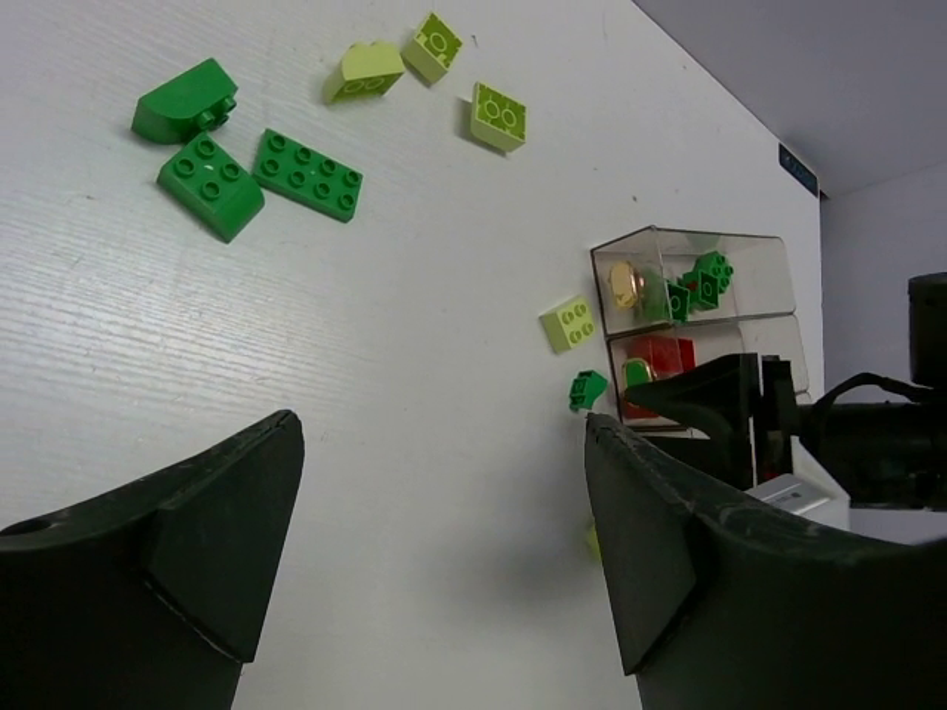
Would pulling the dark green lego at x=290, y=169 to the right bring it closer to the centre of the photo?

Yes.

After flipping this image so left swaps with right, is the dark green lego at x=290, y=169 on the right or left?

Right.

